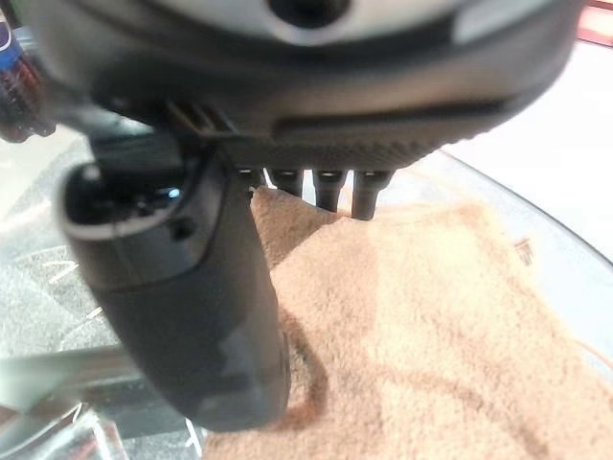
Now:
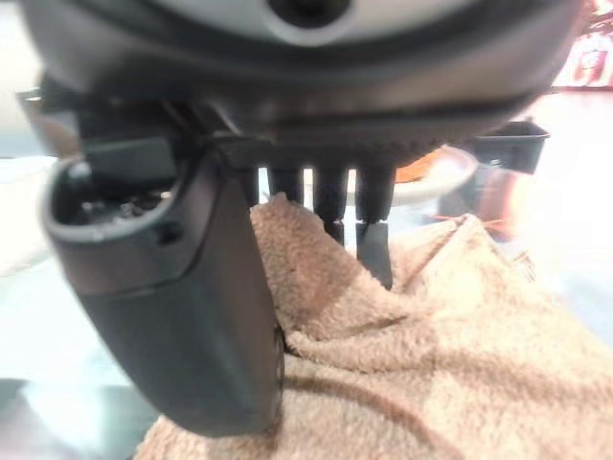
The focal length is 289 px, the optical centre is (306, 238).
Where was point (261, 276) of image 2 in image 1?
moved
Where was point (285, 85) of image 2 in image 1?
on the gripper
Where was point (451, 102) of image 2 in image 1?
on the gripper
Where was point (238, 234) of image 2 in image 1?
on the gripper
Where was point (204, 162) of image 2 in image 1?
on the gripper
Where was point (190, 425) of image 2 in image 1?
on the gripper
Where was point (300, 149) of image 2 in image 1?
on the gripper
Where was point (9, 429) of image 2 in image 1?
out of view
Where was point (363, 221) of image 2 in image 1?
moved
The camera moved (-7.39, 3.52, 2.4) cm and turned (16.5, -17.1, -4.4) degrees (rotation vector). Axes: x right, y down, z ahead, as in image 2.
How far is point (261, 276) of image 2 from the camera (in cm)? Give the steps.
In image 1: it moved, so can't triangulate
Depth by eye: about 7.8 cm
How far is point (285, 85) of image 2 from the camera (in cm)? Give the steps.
In image 1: it moves with the camera, so can't triangulate
Depth by eye: about 4.8 cm
